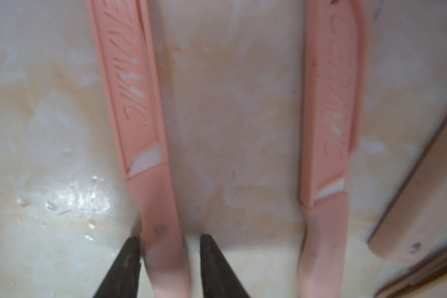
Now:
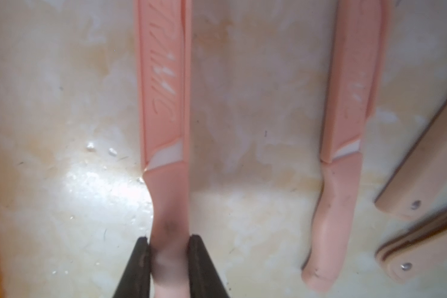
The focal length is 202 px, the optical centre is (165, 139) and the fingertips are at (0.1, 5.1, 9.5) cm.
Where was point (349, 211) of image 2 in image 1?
[339, 259]
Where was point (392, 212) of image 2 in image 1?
[389, 257]
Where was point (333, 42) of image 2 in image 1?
[304, 63]
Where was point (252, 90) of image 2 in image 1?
[212, 125]
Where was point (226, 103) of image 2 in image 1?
[182, 142]
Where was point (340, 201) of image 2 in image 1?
[327, 250]
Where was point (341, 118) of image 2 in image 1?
[320, 154]
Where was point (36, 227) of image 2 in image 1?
out of view
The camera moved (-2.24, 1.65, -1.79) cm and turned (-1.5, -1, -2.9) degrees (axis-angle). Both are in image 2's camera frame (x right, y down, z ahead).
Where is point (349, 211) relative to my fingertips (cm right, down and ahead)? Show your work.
Same point in image 1: (339, 259)
Lens distortion: small
Corrected for the turn = (339, 259) rotated by (1.5, 1, 2.9) degrees = (336, 262)
Parallax in y = 262 − 211 = 51 px
Pixels from centre = 262 − 139 = 123 px
Depth = (focal length × move down − pixels from centre × move ahead) ÷ parallax = (202 × 1.65 − 123 × (-1.79)) ÷ 51 = (333.3 − (-220.17)) ÷ 51 = 553.47 ÷ 51 = 10.9 cm
Right of the camera ≈ 10.0 cm
Down from the camera ≈ 3.6 cm
From the fingertips = (right, down, depth) − fingertips = (10.0, 3.6, 10.9) − (0.1, 5.1, 9.5) = (9.9, -1.5, 1.4) cm
Between the fingers? no
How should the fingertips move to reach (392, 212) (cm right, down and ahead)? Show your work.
Same point in image 1: (389, 257)
Lens distortion: small
Corrected for the turn = (389, 257) rotated by (1.5, 1, 2.9) degrees = (387, 263)
Parallax in y = 263 − 212 = 51 px
Pixels from centre = 263 − 139 = 124 px
Depth = (focal length × move down − pixels from centre × move ahead) ÷ parallax = (202 × 1.65 − 124 × (-1.79)) ÷ 51 = (333.3 − (-221.96)) ÷ 51 = 555.26 ÷ 51 = 10.9 cm
Right of the camera ≈ 12.3 cm
Down from the camera ≈ 3.7 cm
From the fingertips = (right, down, depth) − fingertips = (12.3, 3.7, 10.9) − (0.1, 5.1, 9.5) = (12.2, -1.4, 1.4) cm
Between the fingers? no
